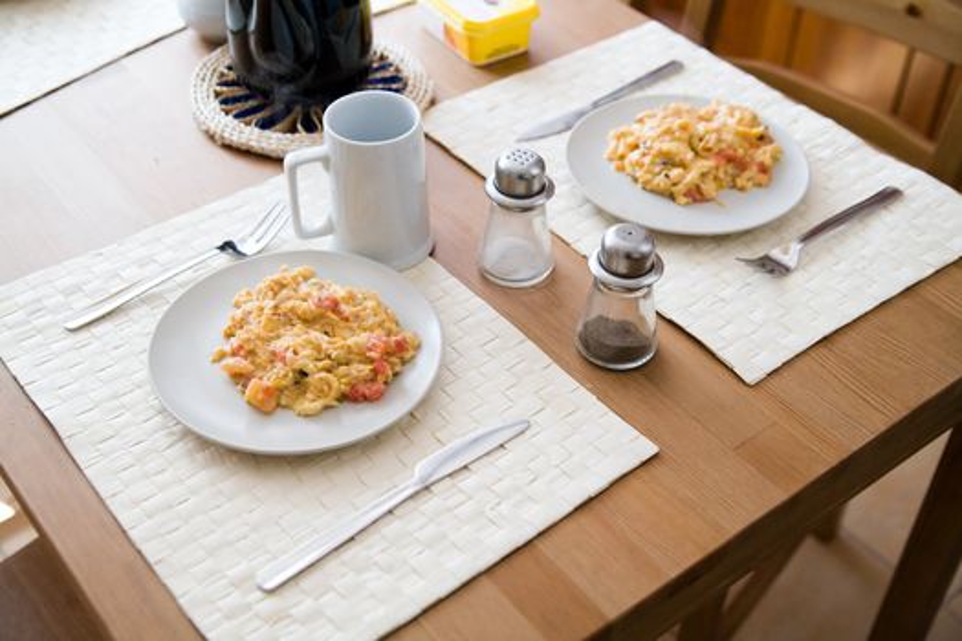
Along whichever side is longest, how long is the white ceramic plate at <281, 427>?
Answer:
19.8 cm
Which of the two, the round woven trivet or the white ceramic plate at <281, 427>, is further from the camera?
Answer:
the round woven trivet
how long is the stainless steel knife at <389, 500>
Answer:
20.6 cm
